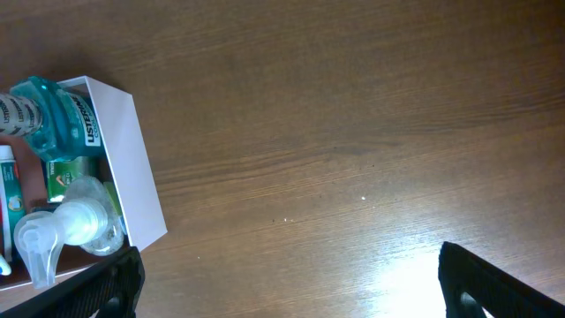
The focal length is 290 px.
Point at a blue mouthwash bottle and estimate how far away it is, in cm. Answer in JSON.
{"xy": [48, 115], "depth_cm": 24.5}
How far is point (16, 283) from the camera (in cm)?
30.0
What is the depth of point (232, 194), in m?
0.384
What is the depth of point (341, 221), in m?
0.387
